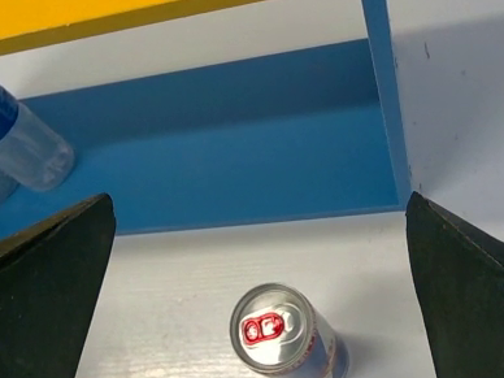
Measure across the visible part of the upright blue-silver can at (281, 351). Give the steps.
Physical span ~ 4.7 cm
Edge pixels: (260, 372), (319, 314)
Span in the image = sqrt((319 - 260)**2 + (372 - 314)**2) = 83 px
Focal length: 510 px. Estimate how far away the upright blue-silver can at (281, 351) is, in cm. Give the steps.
Distance from the camera = focal length * physical span / span in the image = 510 * 4.7 / 83 = 28.9 cm
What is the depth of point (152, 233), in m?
0.510
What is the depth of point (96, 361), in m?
0.458
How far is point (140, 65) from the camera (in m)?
0.637
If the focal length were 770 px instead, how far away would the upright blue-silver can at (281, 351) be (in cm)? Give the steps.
Distance from the camera = focal length * physical span / span in the image = 770 * 4.7 / 83 = 43.6 cm
